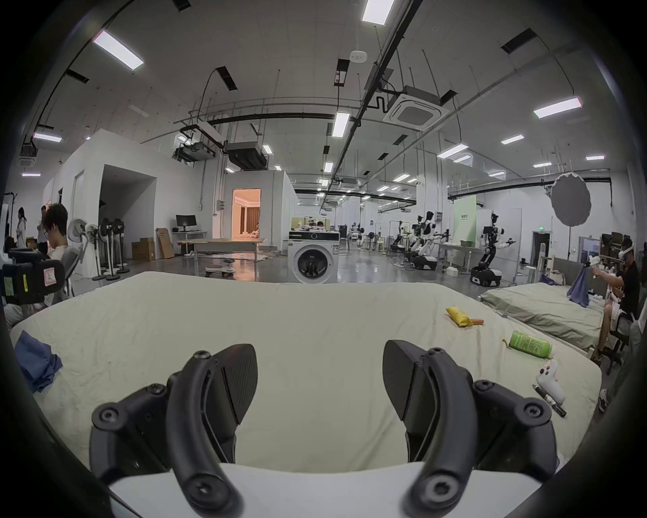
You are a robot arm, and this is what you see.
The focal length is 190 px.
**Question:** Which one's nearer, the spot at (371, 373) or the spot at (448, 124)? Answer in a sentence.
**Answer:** Comparing the spot at (371, 373) with the spot at (448, 124), the nearer to the camera is the spot at (371, 373).

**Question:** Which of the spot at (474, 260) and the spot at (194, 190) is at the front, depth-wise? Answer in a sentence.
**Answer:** In the comparison between the spot at (474, 260) and the spot at (194, 190), the closer to the camera is the spot at (474, 260).

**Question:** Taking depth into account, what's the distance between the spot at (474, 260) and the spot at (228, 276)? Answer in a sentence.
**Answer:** Taking depth into account, the spot at (474, 260) and the spot at (228, 276) are 585 cm apart.

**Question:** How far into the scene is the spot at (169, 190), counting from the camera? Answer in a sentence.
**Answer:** The estimated depth of the spot at (169, 190) from the camera is 433 cm.

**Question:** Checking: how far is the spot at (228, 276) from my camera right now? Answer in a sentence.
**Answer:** The z-distance from the camera to the spot at (228, 276) is 317 cm.

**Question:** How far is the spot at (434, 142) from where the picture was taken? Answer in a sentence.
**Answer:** From where the picture was taken, the spot at (434, 142) is about 590 cm away.

